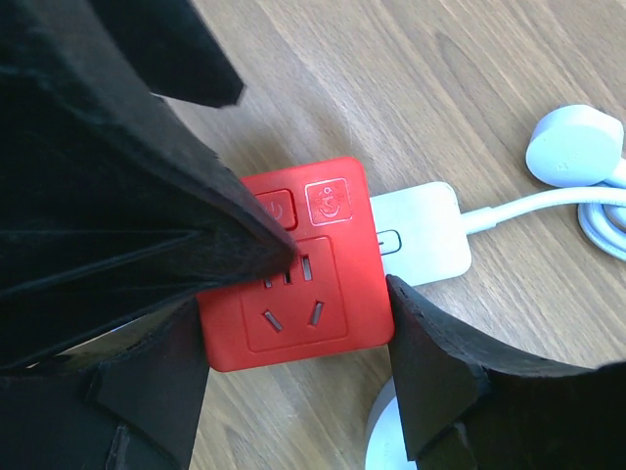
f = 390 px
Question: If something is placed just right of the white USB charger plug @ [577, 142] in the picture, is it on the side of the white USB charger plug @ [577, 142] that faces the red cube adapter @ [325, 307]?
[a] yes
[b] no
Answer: b

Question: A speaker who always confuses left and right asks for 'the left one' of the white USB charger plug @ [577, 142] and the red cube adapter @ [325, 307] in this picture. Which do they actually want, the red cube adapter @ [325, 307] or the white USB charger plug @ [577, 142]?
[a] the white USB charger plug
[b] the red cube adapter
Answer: a

